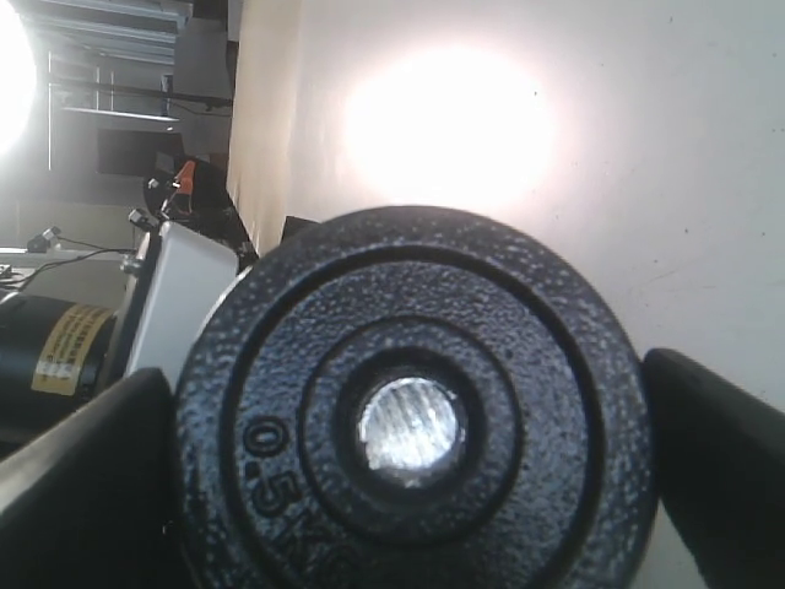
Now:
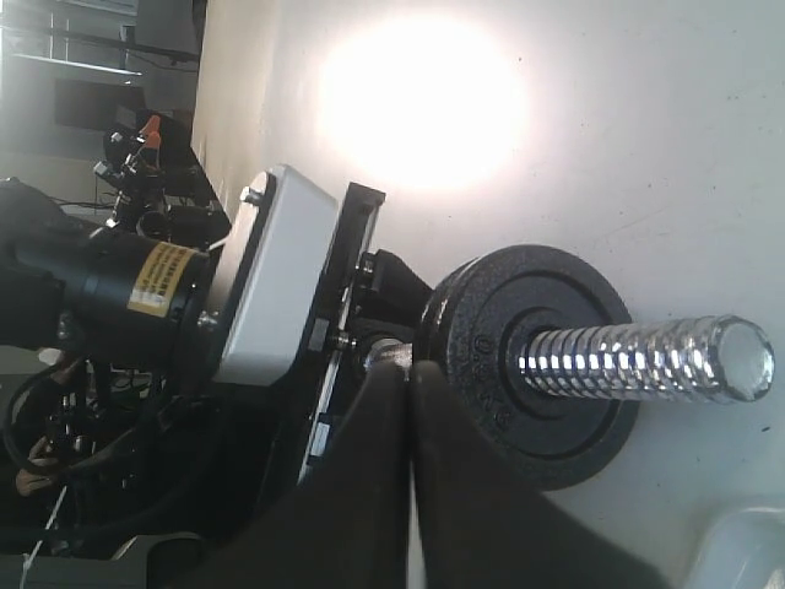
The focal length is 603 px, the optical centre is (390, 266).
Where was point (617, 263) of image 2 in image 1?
[654, 318]
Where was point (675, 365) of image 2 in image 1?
moved
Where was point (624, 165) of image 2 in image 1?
[656, 206]
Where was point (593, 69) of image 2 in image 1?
[616, 102]
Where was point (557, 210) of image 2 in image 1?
[583, 257]
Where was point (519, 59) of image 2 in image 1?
[537, 94]
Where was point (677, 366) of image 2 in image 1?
moved
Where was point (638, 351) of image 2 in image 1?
moved
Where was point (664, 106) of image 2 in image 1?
[698, 140]
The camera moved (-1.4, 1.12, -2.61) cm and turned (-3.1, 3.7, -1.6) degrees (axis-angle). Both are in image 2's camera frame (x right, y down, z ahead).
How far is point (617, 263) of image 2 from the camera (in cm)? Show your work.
Match in image 1: (654, 318)
Lens distortion: small
Without the rotation = (654, 318) rotated by (3.1, -3.7, 1.6) degrees = (607, 291)
Disparity in y = 291 - 263 = 28 px
Pixels from centre = 291 - 266 = 25 px
Depth = (focal length * move down - pixels from centre * move ahead) / disparity = (603 * 1.12 - 25 * (-2.61)) / 28 = (675.36 - (-65.25)) / 28 = 740.61 / 28 = 26.5 cm
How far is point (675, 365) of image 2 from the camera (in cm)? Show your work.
Match in image 1: it moved, so can't triangulate
Depth by eye ≈ 15.1 cm
